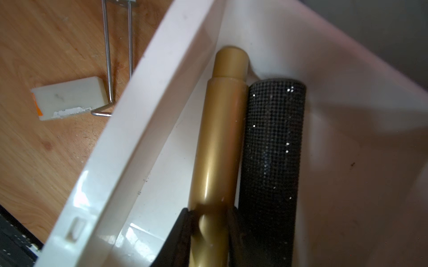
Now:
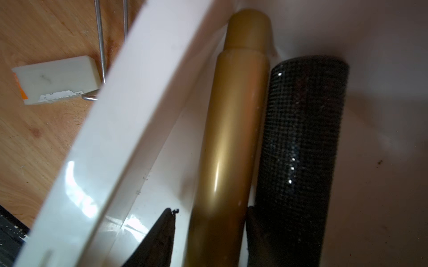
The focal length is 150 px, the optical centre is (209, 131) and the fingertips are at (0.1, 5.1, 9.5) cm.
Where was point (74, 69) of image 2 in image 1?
[84, 88]
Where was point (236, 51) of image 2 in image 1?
[220, 79]
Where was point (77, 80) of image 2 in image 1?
[87, 98]
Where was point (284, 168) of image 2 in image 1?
[257, 167]
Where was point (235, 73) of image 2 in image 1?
[219, 96]
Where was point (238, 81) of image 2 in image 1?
[222, 102]
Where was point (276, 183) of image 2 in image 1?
[252, 181]
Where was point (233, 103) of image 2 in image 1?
[219, 118]
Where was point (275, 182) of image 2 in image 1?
[251, 180]
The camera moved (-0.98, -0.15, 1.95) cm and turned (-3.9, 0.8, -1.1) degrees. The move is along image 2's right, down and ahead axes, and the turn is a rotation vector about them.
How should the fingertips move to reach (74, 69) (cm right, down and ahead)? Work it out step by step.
Same point in image 1: (84, 88)
Lens distortion: small
With the camera's turn undone = (84, 88) rotated by (3.9, -0.8, 1.1) degrees = (78, 74)
Disparity in y = 74 − 69 = 5 px, too small to triangulate
Estimated depth ≈ 21.2 cm
Right of the camera ≈ -19.2 cm
Down from the camera ≈ -8.1 cm
Offset = (right, down, depth) − fingertips = (-19.2, -8.1, 21.2) − (0.1, 5.1, 9.5) = (-19.3, -13.2, 11.7) cm
Between the fingers? no
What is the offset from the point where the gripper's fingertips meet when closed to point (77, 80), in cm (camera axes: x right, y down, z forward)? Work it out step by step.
Same point in image 1: (87, 98)
Lens distortion: small
With the camera's turn undone = (87, 98) rotated by (3.9, -0.8, 1.1) degrees = (82, 84)
Disparity in x = 82 − 77 = 5 px, too small to triangulate
Estimated depth ≈ 21.5 cm
Right of the camera ≈ -19.0 cm
Down from the camera ≈ -6.8 cm
Offset = (right, down, depth) − fingertips = (-19.0, -6.8, 21.5) − (0.1, 5.1, 9.5) = (-19.1, -11.9, 12.0) cm
Between the fingers? no
